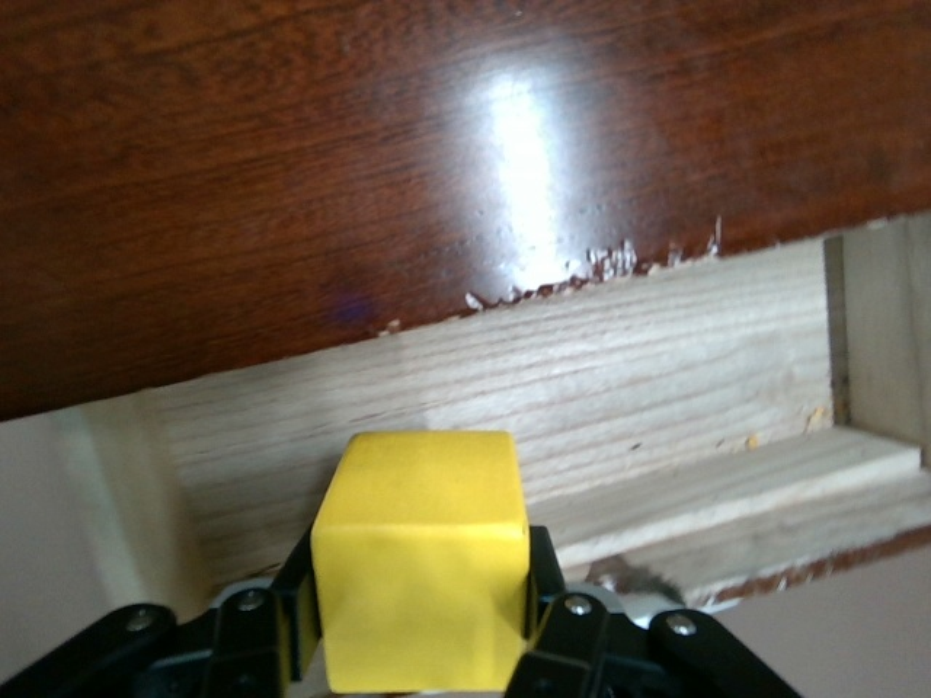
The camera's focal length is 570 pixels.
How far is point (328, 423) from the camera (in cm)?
23.0
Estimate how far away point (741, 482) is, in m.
0.241
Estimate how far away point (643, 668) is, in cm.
10.3
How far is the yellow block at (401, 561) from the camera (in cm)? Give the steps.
Real size: about 4.9 cm
Opposite edges: (313, 563), (528, 559)
Apparent size = sqrt((528 - 313)^2 + (563 - 559)^2) = 215 px
Distance = focal length * real size / apparent size = 570 * 4.9 / 215 = 13.0 cm
